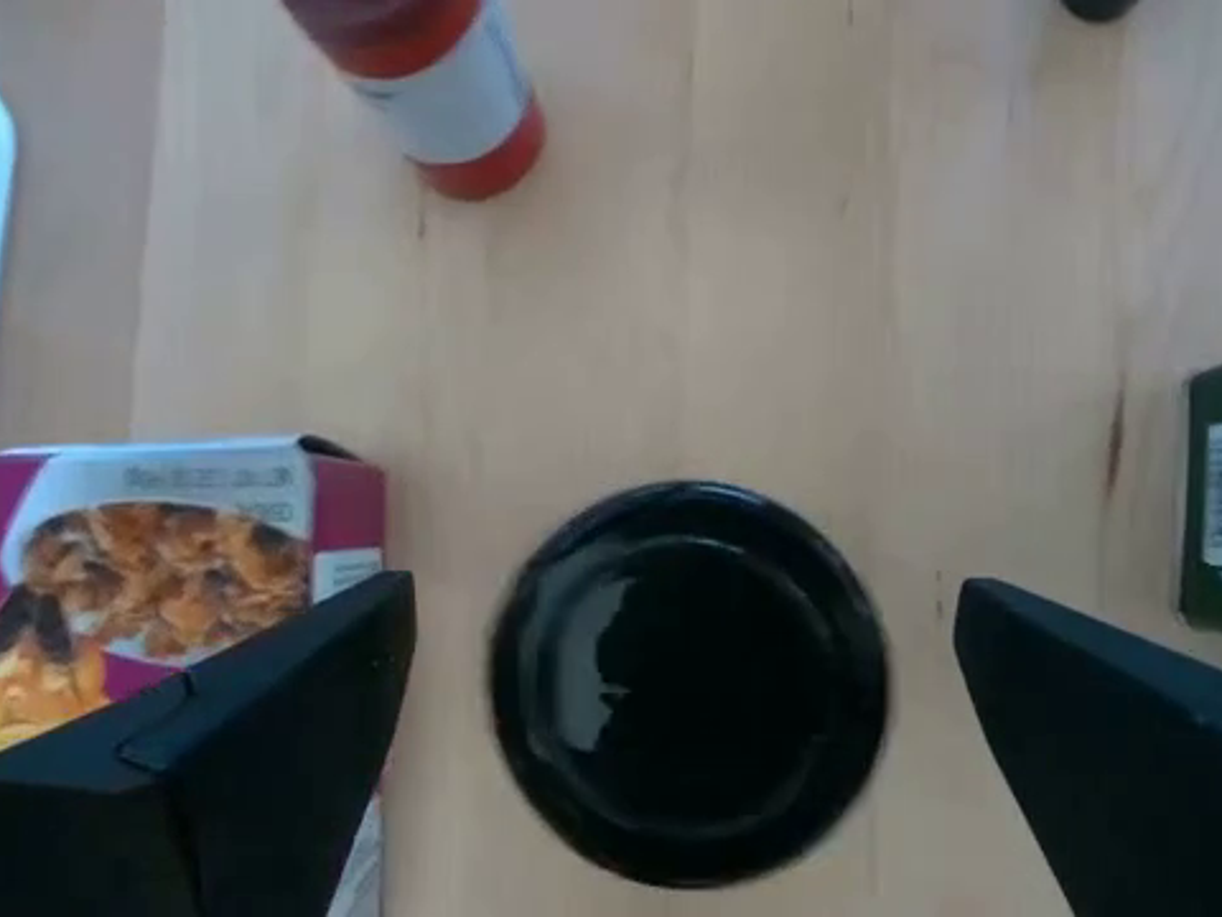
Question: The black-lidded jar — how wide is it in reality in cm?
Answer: 4.3 cm.

